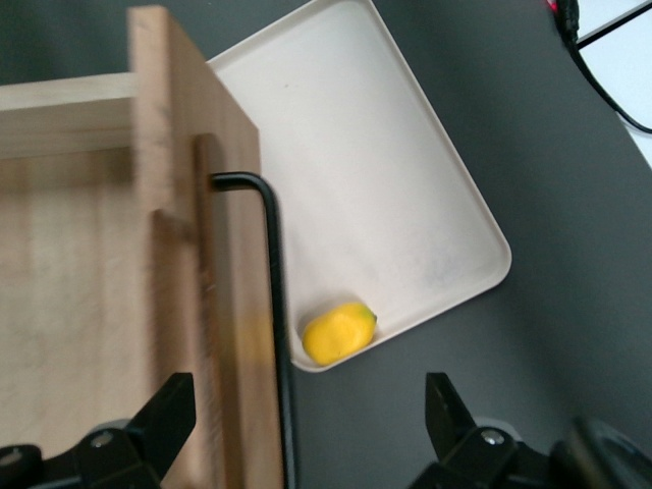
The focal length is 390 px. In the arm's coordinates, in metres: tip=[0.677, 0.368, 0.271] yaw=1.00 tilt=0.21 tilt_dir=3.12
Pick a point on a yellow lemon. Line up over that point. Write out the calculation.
Yellow lemon: at (340, 331)
Where the gripper would land: (351, 308)
Gap right in the picture: about -0.011 m
Gap up in the picture: about -0.021 m
Picture right, in the arm's axes = (cos(yaw), sin(yaw)) = (cos(1.00), sin(1.00)) = (0.540, 0.841)
Picture up, in the arm's axes = (-sin(yaw), cos(yaw)) = (-0.841, 0.540)
Move = gap right * picture right + gap up * picture up = -0.011 * (0.540, 0.841) + (-0.021) * (-0.841, 0.540) = (0.012, -0.021) m
Target = tip + move = (0.677, 0.368) + (0.012, -0.021) = (0.689, 0.347) m
Length of the move = sqrt(0.012^2 + (-0.021)^2) = 0.024 m
Already lined up (within 0.02 m)? 0.024 >= 0.02, so no
